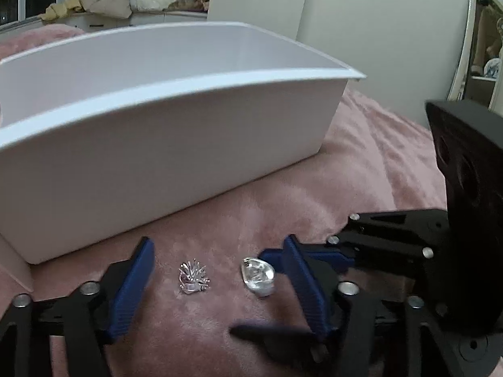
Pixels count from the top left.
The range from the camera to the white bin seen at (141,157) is 4.6 in.
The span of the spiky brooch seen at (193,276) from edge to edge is 0.6 in.
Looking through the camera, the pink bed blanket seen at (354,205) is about 7.3 in away.
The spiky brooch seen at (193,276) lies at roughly 5.3 in from the camera.
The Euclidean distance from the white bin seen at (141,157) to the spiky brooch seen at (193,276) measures 2.9 in.
